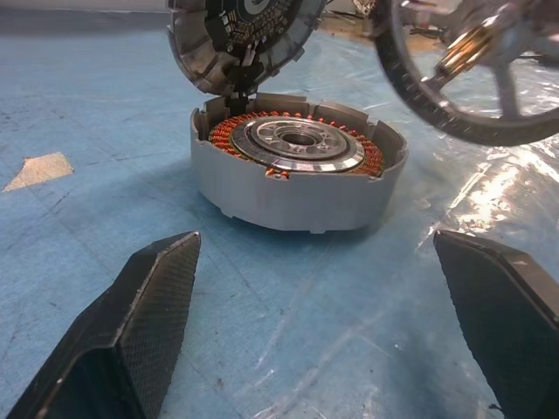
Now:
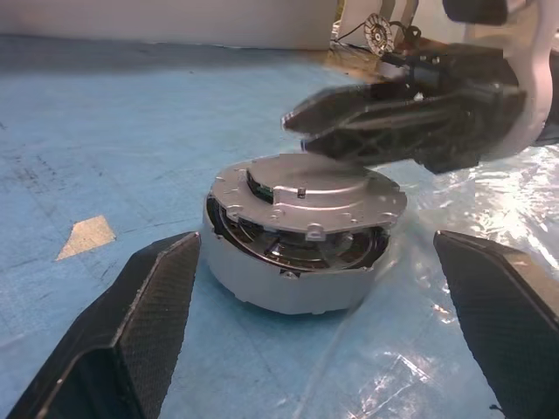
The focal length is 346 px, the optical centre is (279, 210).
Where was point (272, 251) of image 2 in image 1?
moved
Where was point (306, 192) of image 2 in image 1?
moved
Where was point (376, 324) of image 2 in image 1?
[372, 240]
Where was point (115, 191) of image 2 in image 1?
[77, 131]
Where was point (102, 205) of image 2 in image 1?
[61, 143]
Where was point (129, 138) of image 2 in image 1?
[96, 87]
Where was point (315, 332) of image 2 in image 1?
[302, 248]
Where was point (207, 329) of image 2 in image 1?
hidden
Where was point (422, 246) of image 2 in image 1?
[421, 171]
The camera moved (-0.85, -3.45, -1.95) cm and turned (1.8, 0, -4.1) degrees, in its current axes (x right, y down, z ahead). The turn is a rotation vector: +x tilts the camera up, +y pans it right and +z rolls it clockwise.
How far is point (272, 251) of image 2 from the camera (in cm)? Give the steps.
Match in image 1: it moved, so can't triangulate
Estimated depth ≈ 13.8 cm
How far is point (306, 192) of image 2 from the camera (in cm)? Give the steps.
Match in image 1: it moved, so can't triangulate
Estimated depth ≈ 14.2 cm
